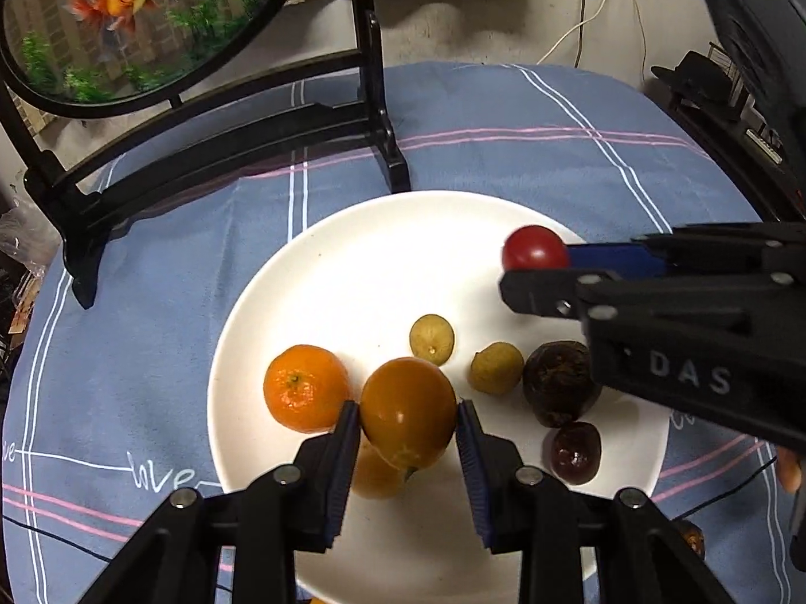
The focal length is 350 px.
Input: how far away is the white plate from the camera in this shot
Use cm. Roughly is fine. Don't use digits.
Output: twenty-one centimetres
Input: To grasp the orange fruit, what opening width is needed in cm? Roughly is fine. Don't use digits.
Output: three centimetres
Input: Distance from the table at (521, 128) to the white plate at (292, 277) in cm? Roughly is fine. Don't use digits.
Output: twenty-seven centimetres
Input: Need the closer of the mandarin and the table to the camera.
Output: the mandarin
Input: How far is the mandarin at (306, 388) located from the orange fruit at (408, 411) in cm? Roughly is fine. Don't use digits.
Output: seven centimetres
